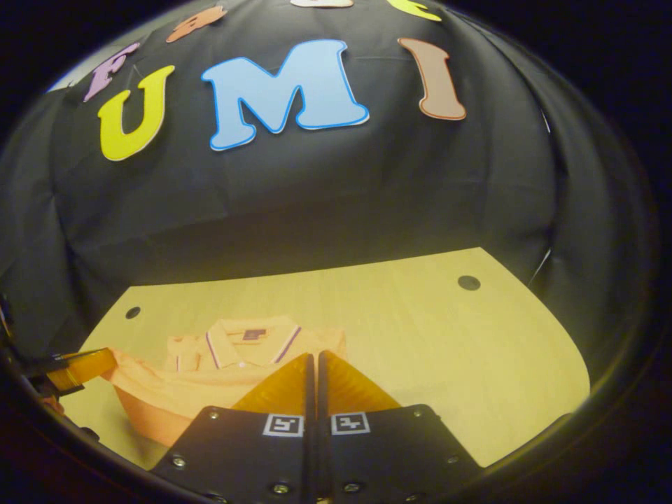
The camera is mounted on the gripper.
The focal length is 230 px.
nearest to cam (the spot at pixel (470, 381)|the spot at pixel (260, 257)):
spot at pixel (470, 381)
z offset the spot at pixel (288, 338) from the spot at pixel (422, 409) (cm):
25.9
3D dist the spot at pixel (288, 338) to the spot at pixel (260, 257) (cm):
23.8
